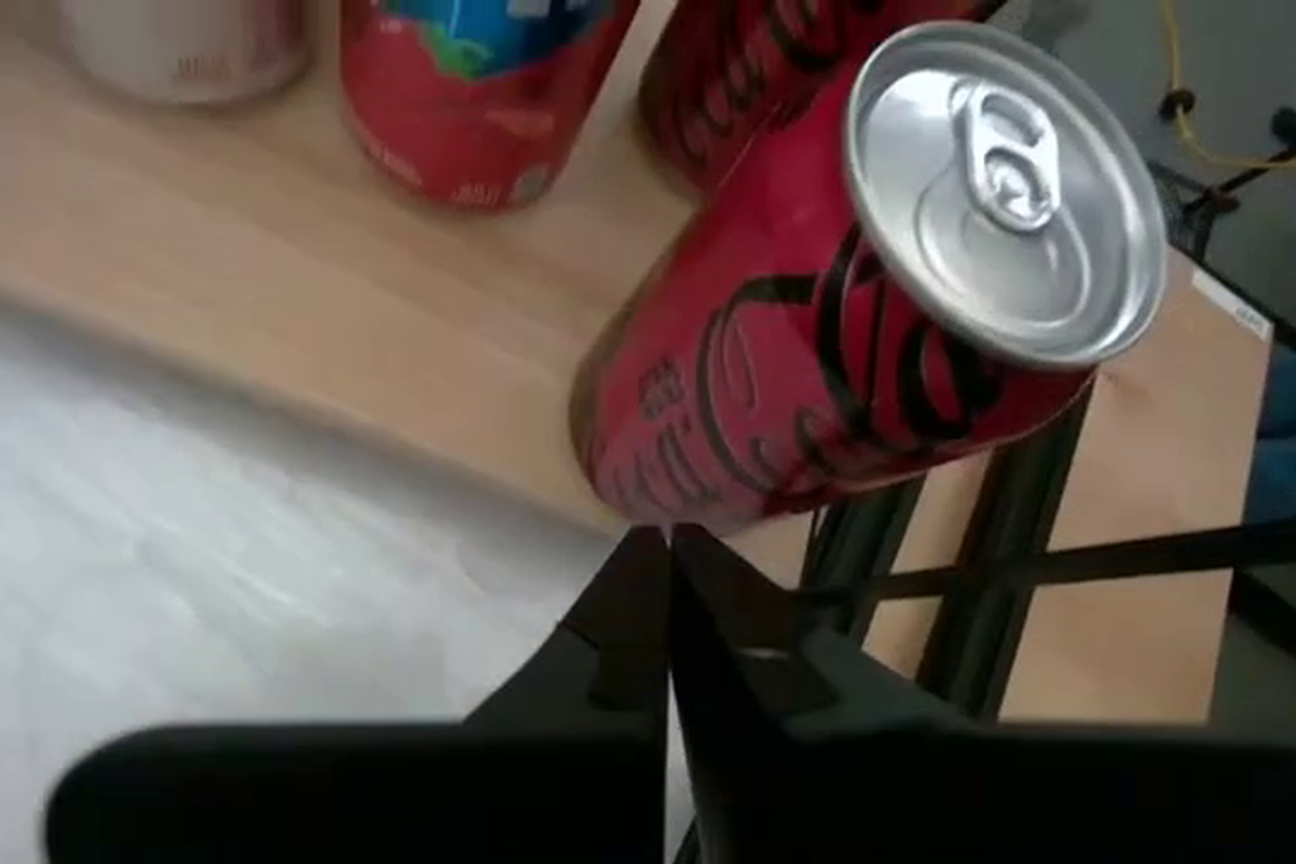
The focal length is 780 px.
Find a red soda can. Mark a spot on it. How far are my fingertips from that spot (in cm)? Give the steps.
Where the fingertips would meet: at (667, 563), depth: about 10.9 cm
Red soda can: at (474, 73), depth: about 17.0 cm
Forward = object depth - fingertip depth = 17.0 - 10.9 = 6.1 cm
Right of the fingertips: about -3.6 cm
Down from the fingertips: about -9.6 cm
Straight-line distance = sqrt(forward^2 + right^2 + down^2) = sqrt(6.1^2 + (-3.6)^2 + (-9.6)^2) = 11.9 cm
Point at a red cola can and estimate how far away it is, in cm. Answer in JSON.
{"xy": [879, 313], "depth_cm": 10.5}
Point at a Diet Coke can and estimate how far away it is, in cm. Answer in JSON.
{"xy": [186, 51], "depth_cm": 18.1}
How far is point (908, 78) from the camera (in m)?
0.110
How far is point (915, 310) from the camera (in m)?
0.103
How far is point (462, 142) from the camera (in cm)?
19.1
